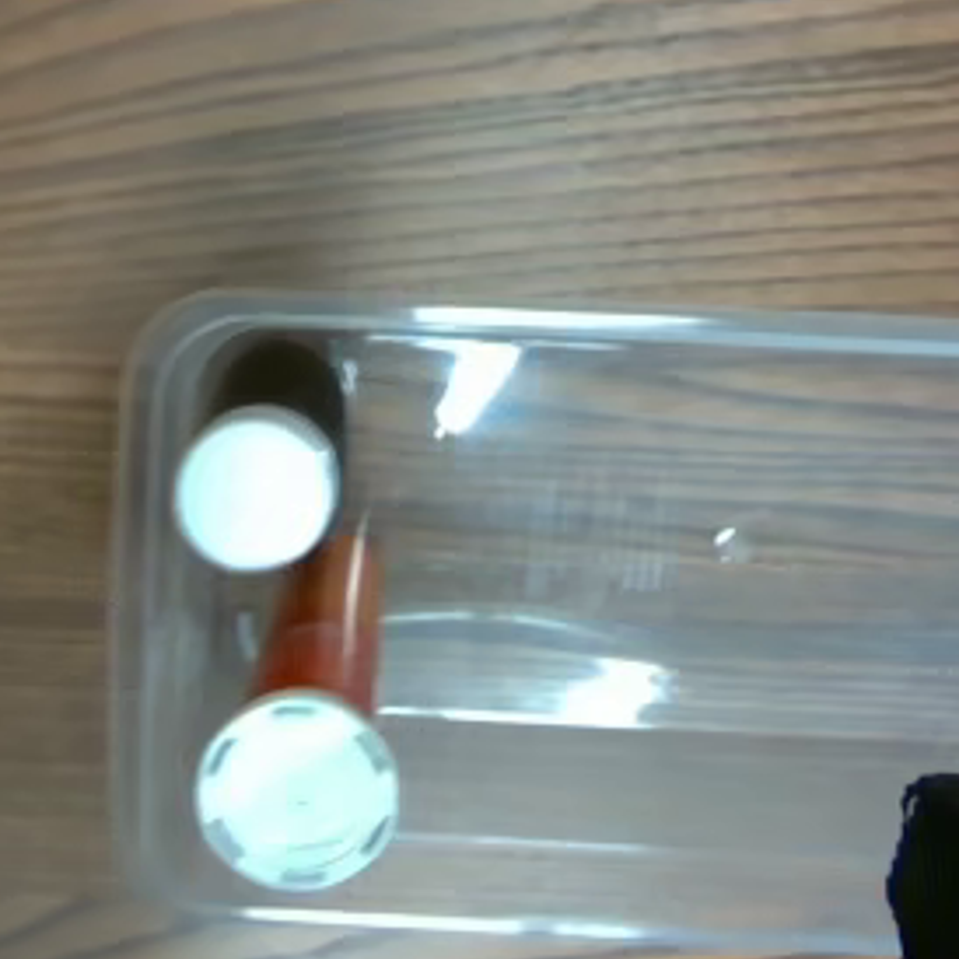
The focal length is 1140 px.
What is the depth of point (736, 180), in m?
0.319
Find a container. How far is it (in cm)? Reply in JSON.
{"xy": [813, 561], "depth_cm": 33.1}
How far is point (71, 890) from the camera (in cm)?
33.9
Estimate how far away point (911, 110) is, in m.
0.318
